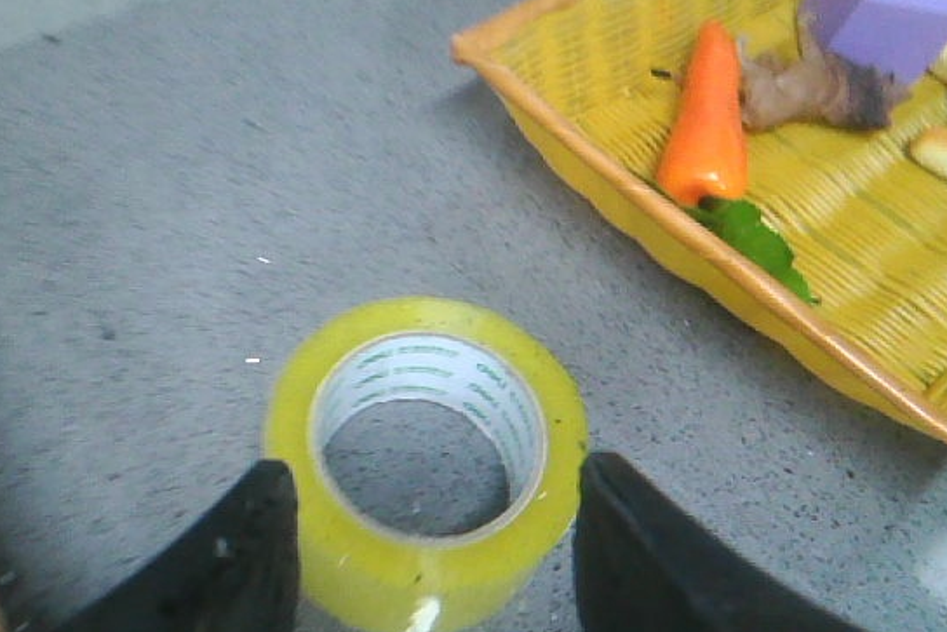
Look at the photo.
Does the direction the gripper faces take it within 2.4 cm of the tape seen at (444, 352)? (yes/no)
=> no
How far should I advance the hand so its fingertips are level with the tape, in centimeters? Reply in plain English.
=> 19.8 cm along the approach axis.
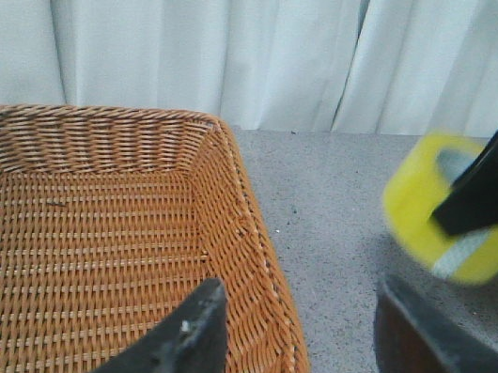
How far should I advance the hand so its fingertips are level with the brown wicker basket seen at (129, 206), in centimeters? Reply in plain English.
=> 30.3 cm along the approach axis.
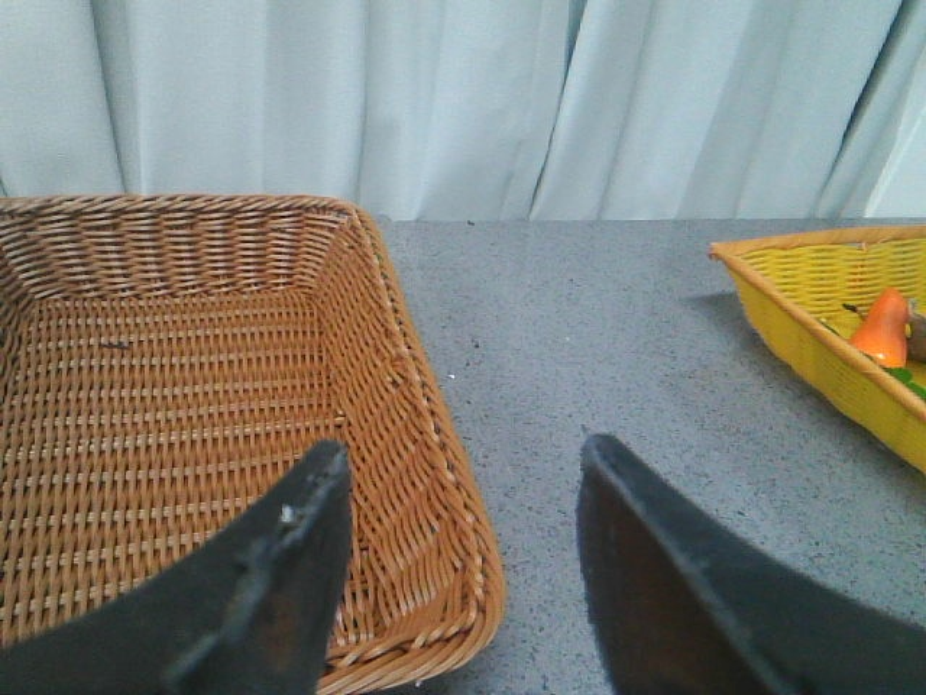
How far should I advance the hand so its fingertips are level with the brown wicker basket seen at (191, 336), in centimeters? Reply in plain English.
=> 30.6 cm along the approach axis.
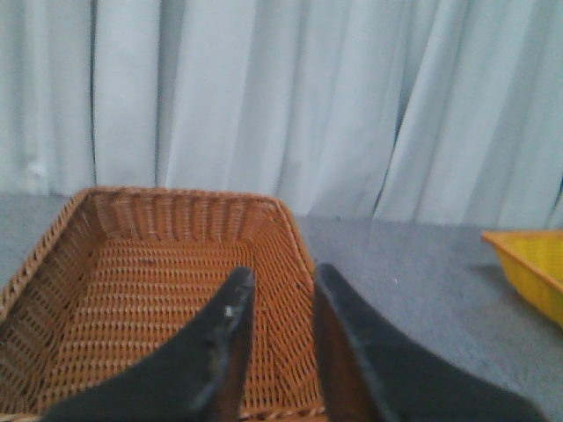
How far should I advance the hand so its fingertips are level with the brown wicker basket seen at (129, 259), in centimeters? Reply in plain English.
=> 31.8 cm along the approach axis.
